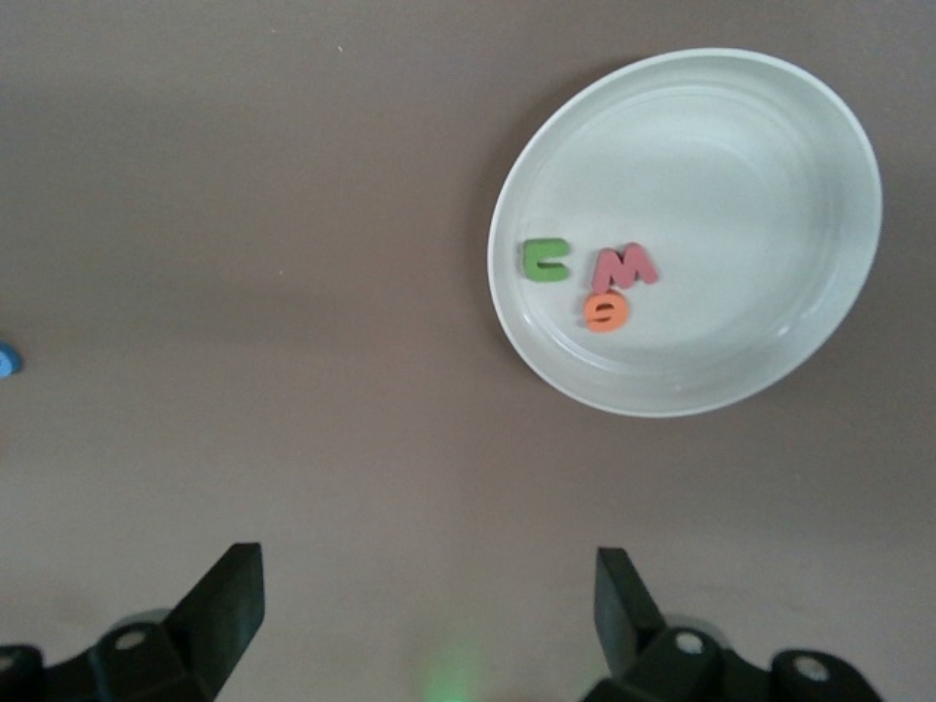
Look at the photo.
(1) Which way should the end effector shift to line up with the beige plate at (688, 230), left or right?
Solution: The beige plate at (688, 230)? right.
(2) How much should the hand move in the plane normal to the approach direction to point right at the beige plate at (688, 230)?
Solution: Shift 0.130 m right and 0.109 m up.
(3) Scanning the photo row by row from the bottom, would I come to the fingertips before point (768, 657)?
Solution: No.
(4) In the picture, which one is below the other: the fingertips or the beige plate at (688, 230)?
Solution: The fingertips appear below the beige plate at (688, 230) in the picture.
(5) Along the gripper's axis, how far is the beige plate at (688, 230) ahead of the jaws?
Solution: 0.157 m forward.
